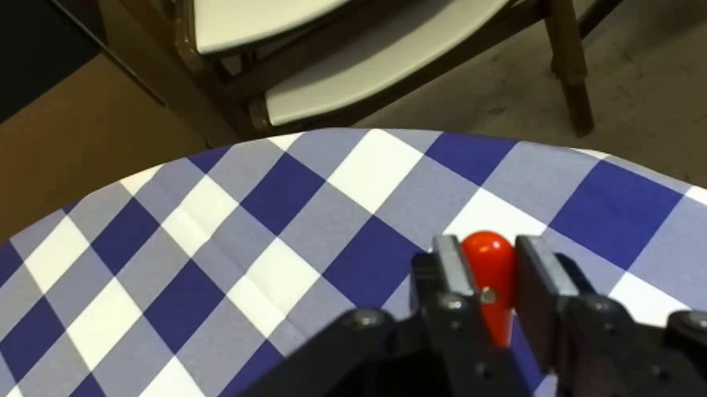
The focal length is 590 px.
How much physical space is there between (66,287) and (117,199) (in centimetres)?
6.6

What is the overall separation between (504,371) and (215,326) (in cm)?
25.7

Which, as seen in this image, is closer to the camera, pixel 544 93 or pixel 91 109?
pixel 91 109

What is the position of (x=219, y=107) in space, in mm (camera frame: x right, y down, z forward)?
(-190, -129, 848)

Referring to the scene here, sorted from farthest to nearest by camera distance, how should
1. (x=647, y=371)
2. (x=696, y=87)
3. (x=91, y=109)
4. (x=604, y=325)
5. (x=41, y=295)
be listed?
(x=696, y=87) > (x=91, y=109) > (x=41, y=295) > (x=604, y=325) > (x=647, y=371)

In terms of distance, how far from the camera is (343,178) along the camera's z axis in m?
0.342

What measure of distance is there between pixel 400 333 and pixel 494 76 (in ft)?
3.912

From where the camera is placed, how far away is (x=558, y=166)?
0.287 metres

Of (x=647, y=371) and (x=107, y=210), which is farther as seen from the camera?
(x=107, y=210)

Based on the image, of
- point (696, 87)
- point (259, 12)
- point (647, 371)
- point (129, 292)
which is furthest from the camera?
point (696, 87)

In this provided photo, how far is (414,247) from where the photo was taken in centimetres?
30.0

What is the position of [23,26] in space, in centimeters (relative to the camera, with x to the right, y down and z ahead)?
(-41.7, -21.9, 77.1)

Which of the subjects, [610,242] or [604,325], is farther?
[610,242]

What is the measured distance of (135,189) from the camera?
414mm

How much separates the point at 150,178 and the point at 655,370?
0.373m

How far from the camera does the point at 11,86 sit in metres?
0.821

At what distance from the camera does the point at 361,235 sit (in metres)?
0.317

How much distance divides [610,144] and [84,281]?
954 mm

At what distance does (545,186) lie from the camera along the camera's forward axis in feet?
0.934

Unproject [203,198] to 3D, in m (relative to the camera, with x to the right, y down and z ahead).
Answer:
(-0.096, 0.000, 0.382)

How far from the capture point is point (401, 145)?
335 mm

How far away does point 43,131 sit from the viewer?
0.888 meters

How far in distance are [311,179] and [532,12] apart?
2.008 feet
